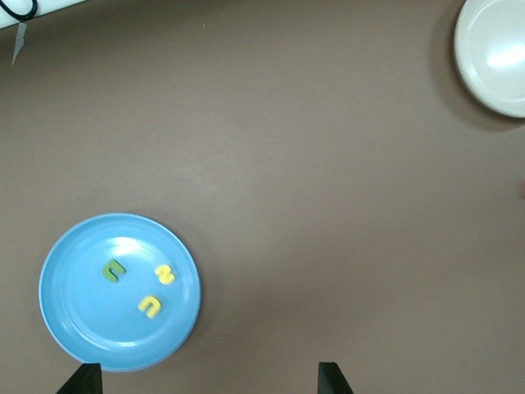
1. If this image were projected onto a see-through screen, is the cream-white plate seen at (495, 28) on the right or left for viewers behind the screen?
Left.
2. If the photo were rotated a quarter turn counterclockwise, would the cream-white plate seen at (495, 28) end up nearer the bottom or top?
Top.
3. If the image were rotated by two quarter turns, would the blue plate seen at (119, 286) sit on the right or left?
Right.
